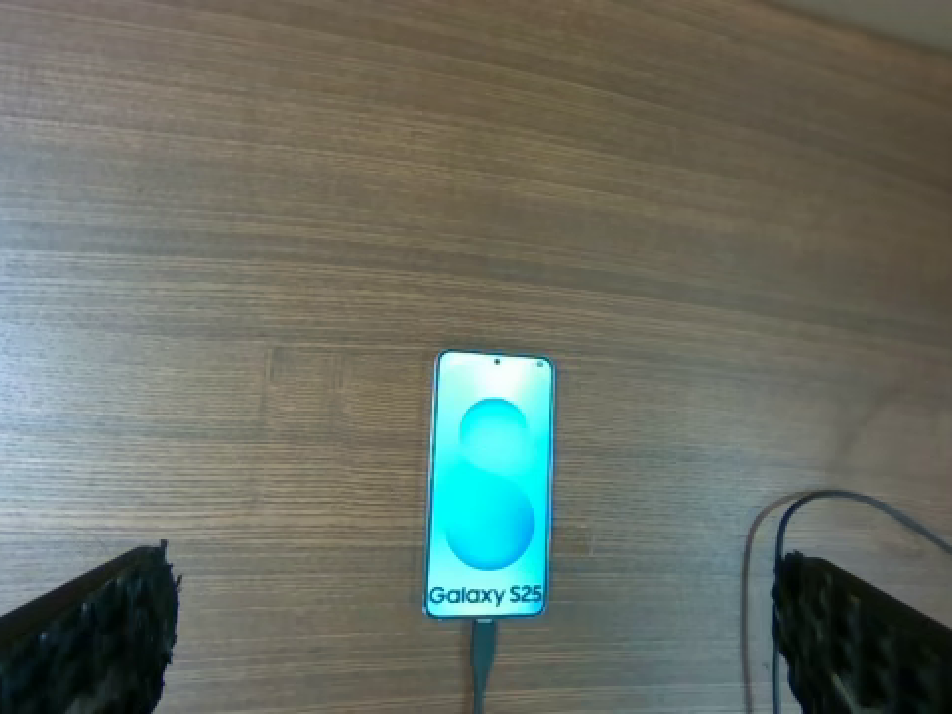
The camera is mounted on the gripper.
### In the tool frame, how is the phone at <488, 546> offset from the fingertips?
right 1mm, down 178mm, forward 203mm

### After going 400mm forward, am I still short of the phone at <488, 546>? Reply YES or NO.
NO

